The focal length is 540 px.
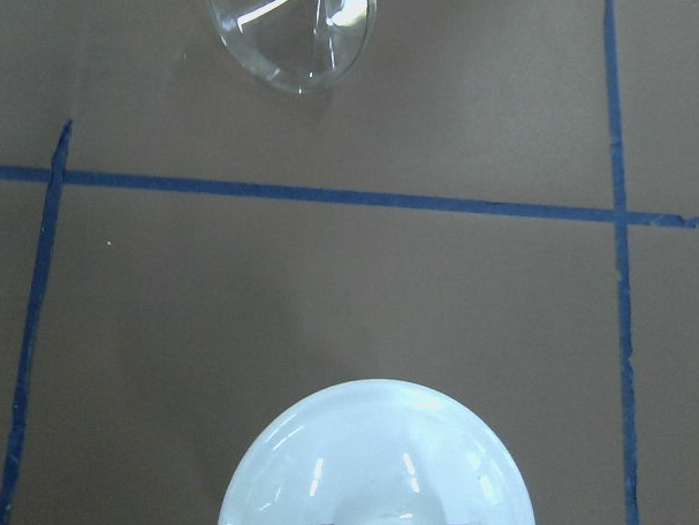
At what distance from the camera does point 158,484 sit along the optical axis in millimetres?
332

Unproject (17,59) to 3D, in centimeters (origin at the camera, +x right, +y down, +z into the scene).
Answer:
(-23.5, -14.4, 38.2)

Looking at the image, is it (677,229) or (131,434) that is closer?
(131,434)

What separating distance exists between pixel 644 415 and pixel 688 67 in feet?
0.899

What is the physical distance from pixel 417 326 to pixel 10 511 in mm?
277

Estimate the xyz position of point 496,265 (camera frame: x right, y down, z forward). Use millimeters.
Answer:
(104, 2, 377)

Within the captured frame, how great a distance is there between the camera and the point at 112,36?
1.281 ft

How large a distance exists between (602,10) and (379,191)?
24.0 centimetres

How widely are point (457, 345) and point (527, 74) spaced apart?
215mm

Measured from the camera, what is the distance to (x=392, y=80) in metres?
0.400

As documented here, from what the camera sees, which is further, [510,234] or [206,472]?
[510,234]

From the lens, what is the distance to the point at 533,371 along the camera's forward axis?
36.4 centimetres

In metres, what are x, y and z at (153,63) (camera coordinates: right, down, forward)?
(-0.141, -0.143, 0.388)

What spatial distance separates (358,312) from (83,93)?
24.7 cm

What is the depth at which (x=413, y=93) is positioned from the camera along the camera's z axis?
39.9cm

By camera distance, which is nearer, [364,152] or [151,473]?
[151,473]

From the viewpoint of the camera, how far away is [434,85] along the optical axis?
0.401m

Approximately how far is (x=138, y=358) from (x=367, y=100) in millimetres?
240

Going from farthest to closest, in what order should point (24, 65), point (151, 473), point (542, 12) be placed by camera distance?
1. point (542, 12)
2. point (24, 65)
3. point (151, 473)

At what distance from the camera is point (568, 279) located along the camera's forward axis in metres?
0.379

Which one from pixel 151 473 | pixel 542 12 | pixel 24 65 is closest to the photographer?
pixel 151 473

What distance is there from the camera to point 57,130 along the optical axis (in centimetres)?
37.3

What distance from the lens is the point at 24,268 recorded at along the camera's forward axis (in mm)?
352
